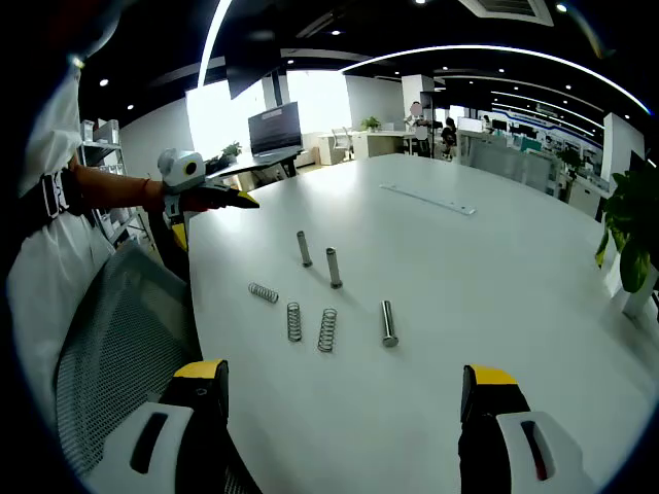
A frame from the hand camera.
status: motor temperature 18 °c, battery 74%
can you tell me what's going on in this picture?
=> a white table in an office has some small metal springs and pins laid out on it, with gripper jaws in the foreground and a person standing off to the left.
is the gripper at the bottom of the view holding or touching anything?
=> no, its jaws are open and empty.
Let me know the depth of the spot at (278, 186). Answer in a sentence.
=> The depth is 78.6 cm.
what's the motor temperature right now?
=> the motor temperature is 18 °c.
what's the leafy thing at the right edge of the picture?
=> it's a green plant.
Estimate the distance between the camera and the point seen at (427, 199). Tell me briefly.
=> Close to 52.7 cm.
